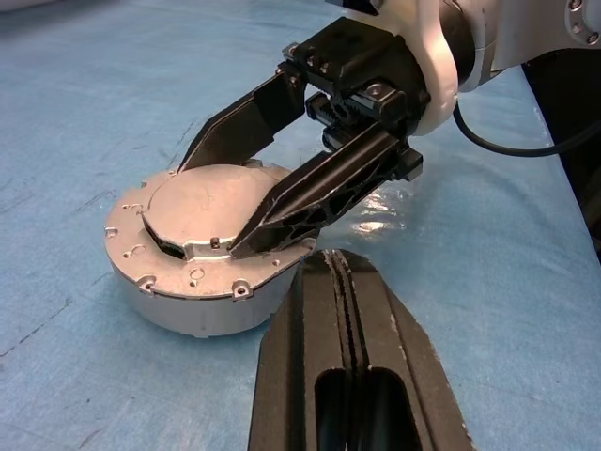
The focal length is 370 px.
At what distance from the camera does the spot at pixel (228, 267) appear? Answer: about 14.2 cm
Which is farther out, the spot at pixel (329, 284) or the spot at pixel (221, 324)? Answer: the spot at pixel (221, 324)
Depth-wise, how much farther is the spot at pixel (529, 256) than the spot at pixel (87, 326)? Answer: about 4.1 cm
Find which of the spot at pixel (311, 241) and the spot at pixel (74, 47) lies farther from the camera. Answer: the spot at pixel (74, 47)
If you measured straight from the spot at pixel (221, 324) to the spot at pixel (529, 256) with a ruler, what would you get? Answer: about 17.2 cm
